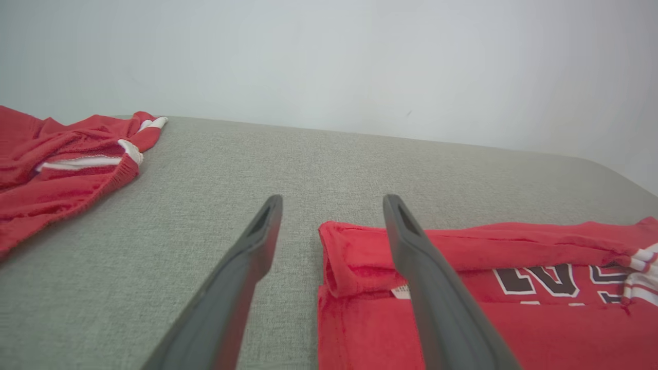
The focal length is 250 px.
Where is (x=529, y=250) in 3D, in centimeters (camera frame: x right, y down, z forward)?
(16.7, 4.5, 20.0)

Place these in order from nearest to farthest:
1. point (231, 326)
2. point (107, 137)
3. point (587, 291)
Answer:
point (231, 326) < point (587, 291) < point (107, 137)

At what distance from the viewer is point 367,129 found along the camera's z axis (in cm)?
58.8

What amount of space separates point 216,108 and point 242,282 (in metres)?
0.537

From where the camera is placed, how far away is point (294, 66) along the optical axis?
0.493 m

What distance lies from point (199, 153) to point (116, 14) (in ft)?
1.202

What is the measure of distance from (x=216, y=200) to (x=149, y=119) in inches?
7.97

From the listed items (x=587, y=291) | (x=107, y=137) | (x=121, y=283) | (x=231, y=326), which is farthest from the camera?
(x=107, y=137)

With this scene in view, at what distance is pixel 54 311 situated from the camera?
14.0cm

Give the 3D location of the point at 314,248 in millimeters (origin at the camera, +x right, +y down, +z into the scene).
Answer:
(-11, 42, 200)

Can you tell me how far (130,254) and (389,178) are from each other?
0.256 m

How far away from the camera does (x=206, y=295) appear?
0.065m

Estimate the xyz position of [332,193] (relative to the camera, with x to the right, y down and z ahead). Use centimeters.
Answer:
(0.4, -0.2, 25.7)

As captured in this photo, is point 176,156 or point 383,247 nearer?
point 383,247

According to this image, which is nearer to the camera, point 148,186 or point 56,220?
point 56,220

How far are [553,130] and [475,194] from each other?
582mm

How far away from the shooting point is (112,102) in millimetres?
486

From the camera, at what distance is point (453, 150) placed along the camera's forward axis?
41.7 cm

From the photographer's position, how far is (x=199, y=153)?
0.290 meters

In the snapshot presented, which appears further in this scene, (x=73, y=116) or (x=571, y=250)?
(x=73, y=116)

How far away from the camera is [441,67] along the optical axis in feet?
1.729

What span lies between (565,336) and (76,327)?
0.314m

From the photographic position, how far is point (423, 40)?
1.616 ft
